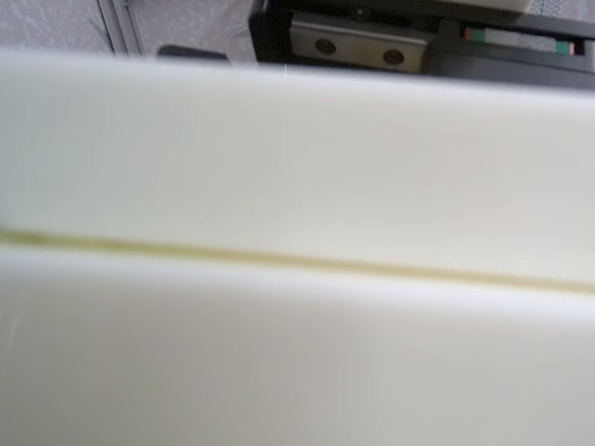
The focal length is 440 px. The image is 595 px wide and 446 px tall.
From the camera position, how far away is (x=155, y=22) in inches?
29.31

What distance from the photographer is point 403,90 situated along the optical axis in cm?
3.6

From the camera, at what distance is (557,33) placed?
0.112m

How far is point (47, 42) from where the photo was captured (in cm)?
64.7

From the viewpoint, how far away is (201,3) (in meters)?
0.713
